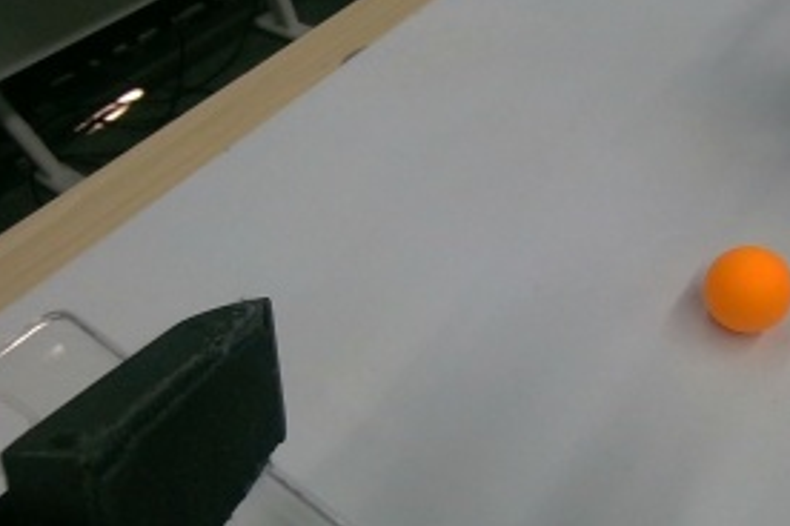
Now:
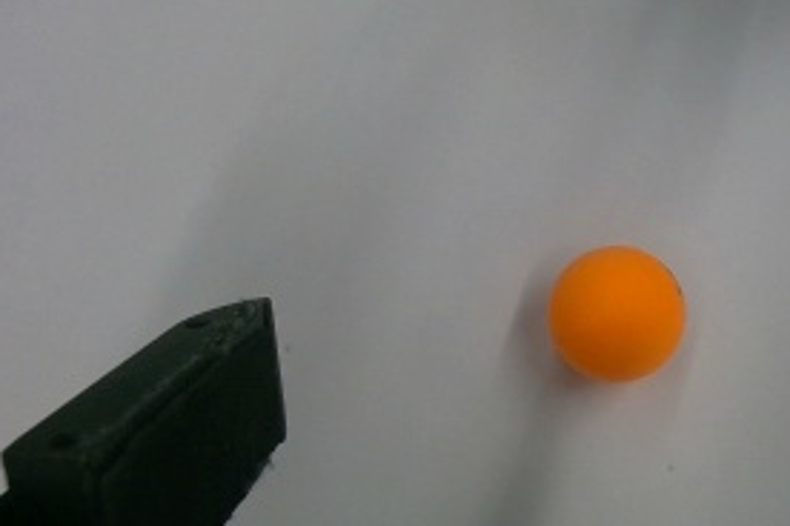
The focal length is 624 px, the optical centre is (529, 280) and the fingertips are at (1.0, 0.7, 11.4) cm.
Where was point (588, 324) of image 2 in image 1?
[725, 290]
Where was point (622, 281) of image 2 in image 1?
[751, 264]
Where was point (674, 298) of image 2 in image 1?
[788, 278]
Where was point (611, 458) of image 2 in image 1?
[731, 390]
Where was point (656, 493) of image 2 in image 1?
[762, 416]
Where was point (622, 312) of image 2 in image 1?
[751, 279]
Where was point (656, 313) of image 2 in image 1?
[774, 285]
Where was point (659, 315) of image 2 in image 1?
[776, 288]
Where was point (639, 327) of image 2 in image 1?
[761, 293]
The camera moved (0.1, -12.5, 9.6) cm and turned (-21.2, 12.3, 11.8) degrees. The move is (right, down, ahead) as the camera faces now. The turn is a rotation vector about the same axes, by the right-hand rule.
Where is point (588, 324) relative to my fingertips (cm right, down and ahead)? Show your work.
In image 1: (725, 290)
Lens distortion: small
With the camera's turn undone = (725, 290) rotated by (21.2, -12.3, -11.8) degrees = (567, 26)
Shift in y = 26 − 324 = -298 px
Pixels from centre = 26 − 280 = -254 px
Depth = (focal length × move down − pixels from centre × move ahead) ÷ shift = (624 × (-12.5) − (-254) × 9.6) ÷ (-298) = (-7800 − (-2438.4)) ÷ (-298) = -5361.6 ÷ (-298) = 18.0 cm
Right of the camera = (x − centre x) × depth ÷ focal length = (588 − 529) × 18.0 ÷ 624 = 1.7 cm
Down from the camera = (y − centre y) × depth ÷ focal length = (324 − 280) × 18.0 ÷ 624 = 1.3 cm
From the fingertips = (right, down, depth) − fingertips = (1.7, 1.3, 18.0) − (1.0, 0.7, 11.4) = (0.7, 0.6, 6.6) cm
Would the fingertips close on that exact spot? no
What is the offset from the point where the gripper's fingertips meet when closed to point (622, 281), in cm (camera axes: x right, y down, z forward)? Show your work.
In image 1: (751, 264)
Lens distortion: small
With the camera's turn undone = (751, 264) rotated by (21.2, -12.3, -11.8) degrees = (589, -7)
Shift in y = -7 − 281 = -288 px
Pixels from centre = -7 − 280 = -287 px
Depth = (focal length × move down − pixels from centre × move ahead) ÷ shift = (624 × (-12.5) − (-287) × 9.6) ÷ (-288) = (-7800 − (-2755.2)) ÷ (-288) = -5044.8 ÷ (-288) = 17.5 cm
Right of the camera = (x − centre x) × depth ÷ focal length = (622 − 529) × 17.5 ÷ 624 = 2.6 cm
Down from the camera = (y − centre y) × depth ÷ focal length = (281 − 280) × 17.5 ÷ 624 = 0.0 cm
From the fingertips = (right, down, depth) − fingertips = (2.6, 0.0, 17.5) − (1.0, 0.7, 11.4) = (1.6, -0.7, 6.1) cm
Would the fingertips close on that exact spot? no
